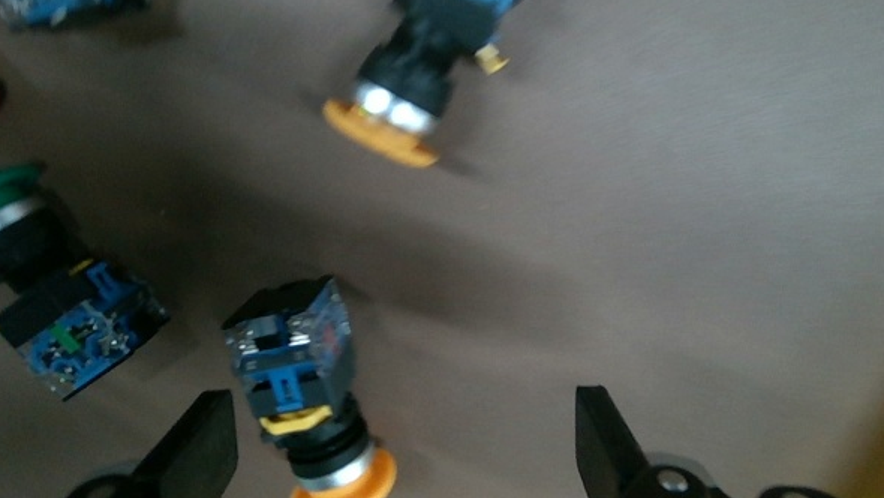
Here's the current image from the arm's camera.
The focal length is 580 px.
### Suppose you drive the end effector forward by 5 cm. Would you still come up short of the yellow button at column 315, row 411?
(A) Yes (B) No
(B)

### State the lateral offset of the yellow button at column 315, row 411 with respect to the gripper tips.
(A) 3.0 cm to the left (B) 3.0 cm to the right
(A)

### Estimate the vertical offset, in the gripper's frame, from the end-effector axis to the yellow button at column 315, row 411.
1.5 cm down

